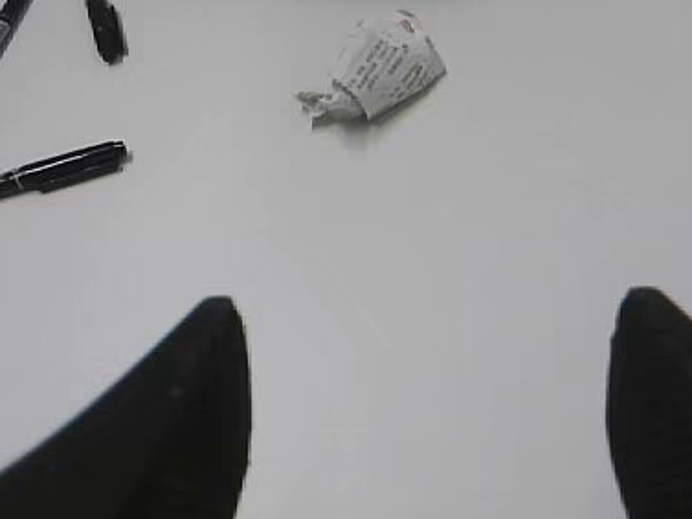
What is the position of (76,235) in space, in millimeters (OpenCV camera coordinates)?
(-120, -12, 423)

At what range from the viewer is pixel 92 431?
0.293ft

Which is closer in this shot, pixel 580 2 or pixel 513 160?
pixel 513 160

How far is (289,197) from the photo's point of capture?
417 mm

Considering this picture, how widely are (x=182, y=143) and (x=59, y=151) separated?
0.060 metres

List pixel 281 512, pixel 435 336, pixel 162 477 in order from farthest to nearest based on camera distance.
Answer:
1. pixel 435 336
2. pixel 281 512
3. pixel 162 477

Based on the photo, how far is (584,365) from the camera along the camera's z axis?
352 mm

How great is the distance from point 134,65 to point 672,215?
28.2 cm

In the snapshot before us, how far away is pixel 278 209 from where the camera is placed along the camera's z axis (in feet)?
1.359

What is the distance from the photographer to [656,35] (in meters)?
0.441

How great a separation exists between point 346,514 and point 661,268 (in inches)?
6.33

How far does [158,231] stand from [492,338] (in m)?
0.159

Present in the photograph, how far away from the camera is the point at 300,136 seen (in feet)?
1.431

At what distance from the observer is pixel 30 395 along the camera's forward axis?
15.08 inches

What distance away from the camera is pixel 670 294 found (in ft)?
1.188

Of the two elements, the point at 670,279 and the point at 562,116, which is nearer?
the point at 670,279

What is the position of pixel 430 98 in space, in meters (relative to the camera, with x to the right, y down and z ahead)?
(0.041, -0.080, 0.438)

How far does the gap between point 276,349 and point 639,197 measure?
0.171m

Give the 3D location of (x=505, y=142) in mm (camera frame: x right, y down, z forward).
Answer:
(75, -55, 417)

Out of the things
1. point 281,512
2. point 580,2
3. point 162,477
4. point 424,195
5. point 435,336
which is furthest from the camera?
point 580,2

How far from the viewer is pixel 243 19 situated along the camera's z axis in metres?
0.487

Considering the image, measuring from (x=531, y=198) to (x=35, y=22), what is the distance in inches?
11.55

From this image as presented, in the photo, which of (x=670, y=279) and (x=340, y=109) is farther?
(x=340, y=109)
